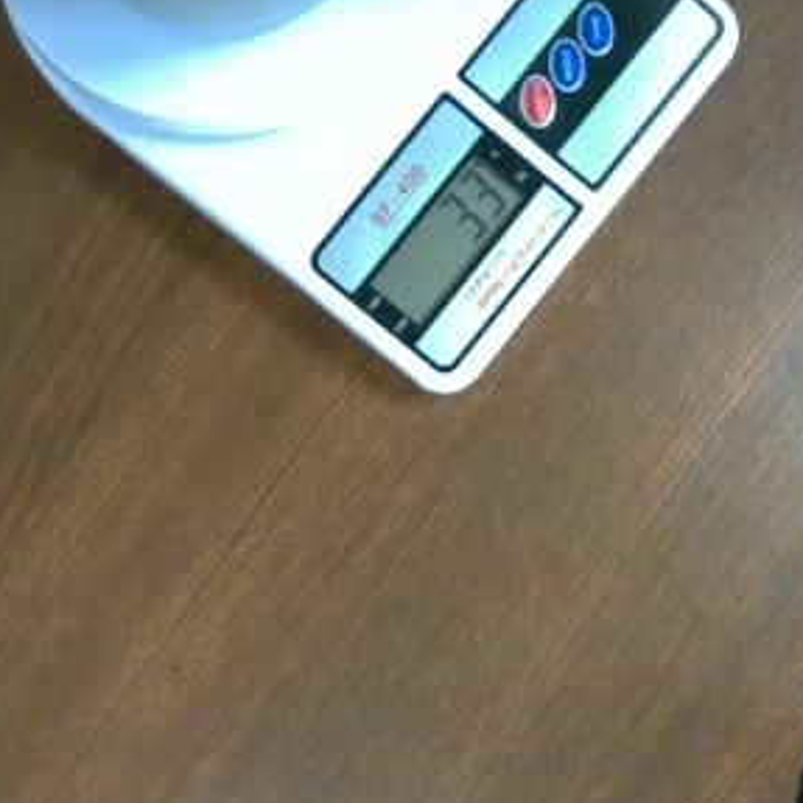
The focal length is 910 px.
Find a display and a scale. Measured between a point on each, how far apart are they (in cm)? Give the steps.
Display: at (454, 230), depth ≈ 27.9 cm
Scale: at (409, 132), depth ≈ 27.8 cm
Difference in the image plane ≈ 3.3 cm
Depth difference = 27.9 - 27.8 = 0.1 cm
Straight-line distance = sqrt(difference in the image plane^2 + depth difference^2) = sqrt(3.3^2 + 0.1^2) = 3.3 cm
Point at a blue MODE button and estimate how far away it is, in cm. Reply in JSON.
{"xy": [597, 29], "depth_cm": 28.0}
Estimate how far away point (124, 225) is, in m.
0.302
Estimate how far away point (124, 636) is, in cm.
29.6
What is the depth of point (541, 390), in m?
0.295
